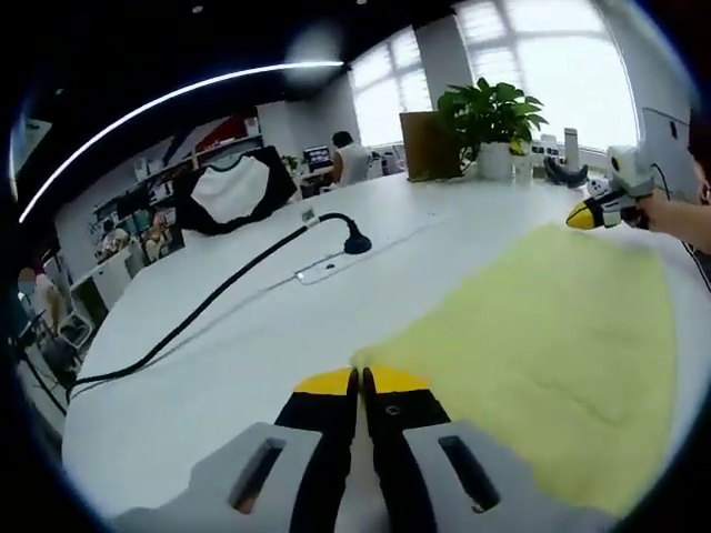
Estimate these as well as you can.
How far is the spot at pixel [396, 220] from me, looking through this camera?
41.3 cm
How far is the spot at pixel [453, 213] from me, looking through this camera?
39.6 cm
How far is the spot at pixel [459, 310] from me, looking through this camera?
16.4 cm
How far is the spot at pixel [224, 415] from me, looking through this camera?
11.4 cm
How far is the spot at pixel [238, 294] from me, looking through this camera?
26.5 cm
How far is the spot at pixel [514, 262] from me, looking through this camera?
21.0 cm
